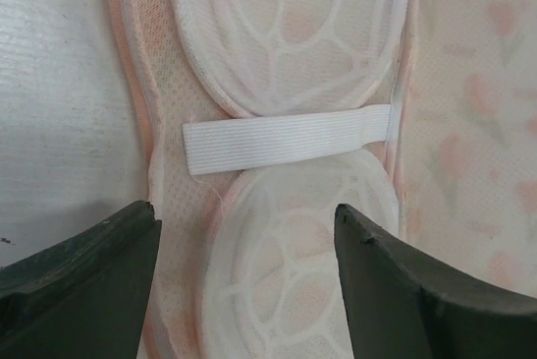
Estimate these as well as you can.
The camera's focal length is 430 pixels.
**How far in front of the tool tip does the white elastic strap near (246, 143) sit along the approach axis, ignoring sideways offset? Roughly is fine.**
Roughly 5 cm.

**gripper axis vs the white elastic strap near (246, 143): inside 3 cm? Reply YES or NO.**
YES

